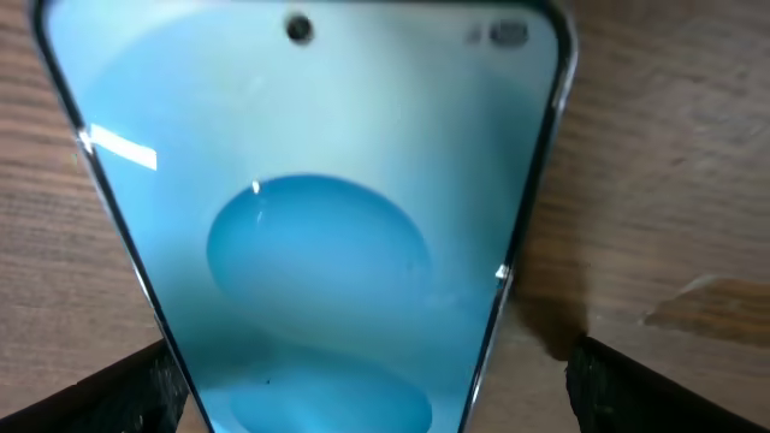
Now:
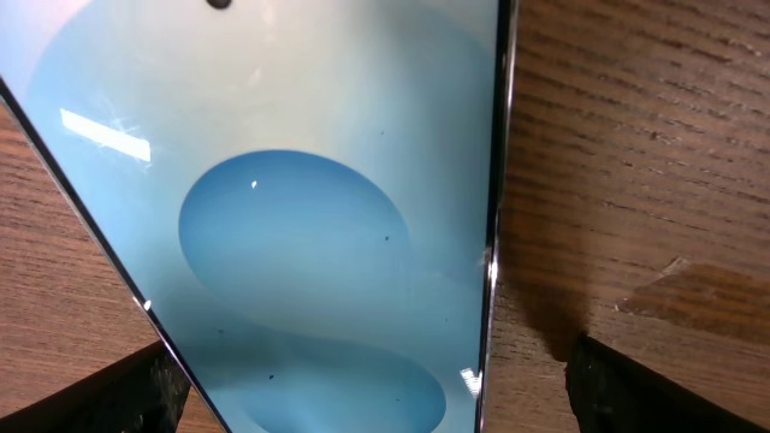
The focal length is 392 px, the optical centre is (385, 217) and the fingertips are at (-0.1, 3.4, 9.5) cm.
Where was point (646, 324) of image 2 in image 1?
[669, 336]
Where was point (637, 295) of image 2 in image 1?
[659, 309]
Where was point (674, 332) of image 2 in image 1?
[697, 343]
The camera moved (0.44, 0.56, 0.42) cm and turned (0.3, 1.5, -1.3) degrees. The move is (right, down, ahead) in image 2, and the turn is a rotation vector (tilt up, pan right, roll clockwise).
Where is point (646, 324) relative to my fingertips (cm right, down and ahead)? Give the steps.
Same point in image 1: (669, 336)
Lens distortion: small, but the parallax is too slight for a reliable depth
Estimated depth ~ 9.1 cm
Right of the camera = (x - centre x) * depth / focal length = (646 - 385) * 9.1 / 392 = 6.1 cm
Down from the camera = (y - centre y) * depth / focal length = (324 - 217) * 9.1 / 392 = 2.5 cm
From the fingertips = (right, down, depth) - fingertips = (6.1, 2.5, 9.1) - (-0.1, 3.4, 9.5) = (6.2, -0.9, -0.4) cm
Would closing now pinch that exact spot? no
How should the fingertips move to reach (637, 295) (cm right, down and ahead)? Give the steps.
Same point in image 1: (659, 309)
Lens distortion: small
Corrected for the turn = (659, 309) rotated by (-0.3, -1.5, 1.3) degrees = (642, 316)
Shift in y = 316 - 295 = 21 px
Pixels from centre = 316 - 217 = 99 px
Depth = (focal length * move down - pixels from centre * move ahead) / shift = (392 * 0.56 - 99 * 0.42) / 21 = (219.52 - 41.58) / 21 = 177.94 / 21 = 8.5 cm
Right of the camera = (x - centre x) * depth / focal length = (637 - 385) * 8.5 / 392 = 5.5 cm
Down from the camera = (y - centre y) * depth / focal length = (295 - 217) * 8.5 / 392 = 1.7 cm
From the fingertips = (right, down, depth) - fingertips = (5.5, 1.7, 8.5) - (-0.1, 3.4, 9.5) = (5.6, -1.7, -1.0) cm
Would closing now pinch that exact spot? no
